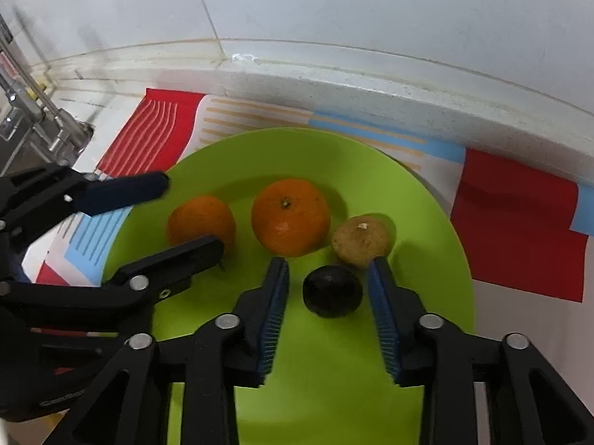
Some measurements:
The tangerine at (290,211) is roughly 1.6 inches across.
The vector from the small tan fruit at (362,237) to the tangerine at (290,211) has a length of 1.4 inches.
